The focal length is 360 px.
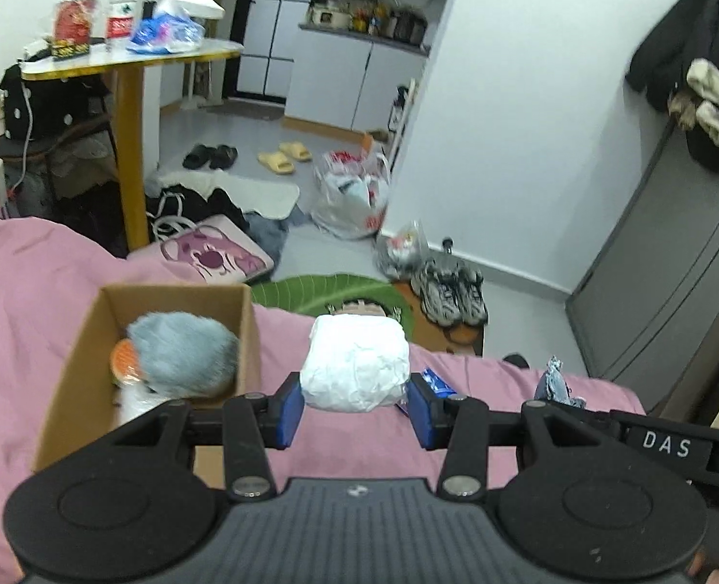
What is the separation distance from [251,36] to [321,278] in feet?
7.920

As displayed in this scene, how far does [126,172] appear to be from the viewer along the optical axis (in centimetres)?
79.0

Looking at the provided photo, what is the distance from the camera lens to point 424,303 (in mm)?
1196

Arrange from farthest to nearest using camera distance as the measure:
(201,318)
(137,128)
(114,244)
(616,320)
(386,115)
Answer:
(386,115)
(616,320)
(114,244)
(137,128)
(201,318)

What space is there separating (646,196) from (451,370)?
124.7cm

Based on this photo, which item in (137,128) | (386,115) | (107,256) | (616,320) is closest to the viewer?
(107,256)

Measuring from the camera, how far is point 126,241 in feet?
3.134

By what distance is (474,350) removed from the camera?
112.5 cm

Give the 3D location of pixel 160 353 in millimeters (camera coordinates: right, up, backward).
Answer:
(-163, -50, -259)

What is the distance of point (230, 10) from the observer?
2.094m

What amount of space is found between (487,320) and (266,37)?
268.9 centimetres

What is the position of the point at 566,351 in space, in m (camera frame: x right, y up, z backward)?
(0.819, -0.233, -1.242)

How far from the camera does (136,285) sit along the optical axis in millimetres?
289

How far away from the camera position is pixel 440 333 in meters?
1.143

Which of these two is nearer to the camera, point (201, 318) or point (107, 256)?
point (201, 318)

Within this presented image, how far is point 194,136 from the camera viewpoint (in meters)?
1.929

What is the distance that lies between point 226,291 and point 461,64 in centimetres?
106.5

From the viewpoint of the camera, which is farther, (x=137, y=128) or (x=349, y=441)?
(x=137, y=128)

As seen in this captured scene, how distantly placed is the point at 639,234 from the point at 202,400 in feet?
4.781

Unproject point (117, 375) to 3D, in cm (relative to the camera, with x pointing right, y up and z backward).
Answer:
(-22.6, -7.8, -27.4)

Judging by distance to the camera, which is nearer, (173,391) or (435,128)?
(173,391)

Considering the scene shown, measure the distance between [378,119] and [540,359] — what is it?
1.823 metres

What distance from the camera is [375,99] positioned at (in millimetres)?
2123
